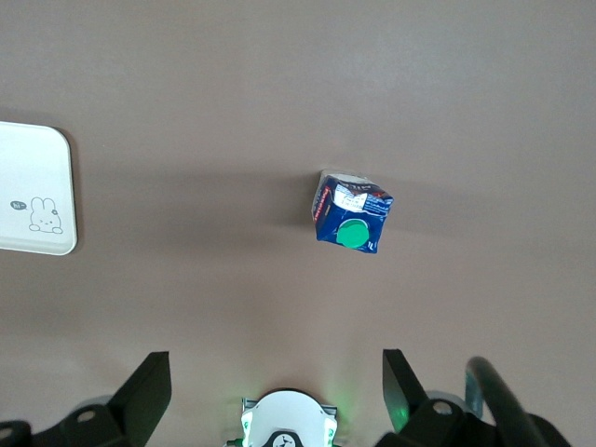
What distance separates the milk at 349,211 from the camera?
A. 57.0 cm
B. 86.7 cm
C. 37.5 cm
C
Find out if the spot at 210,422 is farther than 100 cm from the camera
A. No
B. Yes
A
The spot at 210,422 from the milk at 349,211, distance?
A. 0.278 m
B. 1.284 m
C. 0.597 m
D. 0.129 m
C
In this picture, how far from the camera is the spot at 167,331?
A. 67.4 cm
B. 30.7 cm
A
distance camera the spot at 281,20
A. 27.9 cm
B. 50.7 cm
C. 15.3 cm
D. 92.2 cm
B
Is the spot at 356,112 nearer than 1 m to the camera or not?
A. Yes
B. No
A
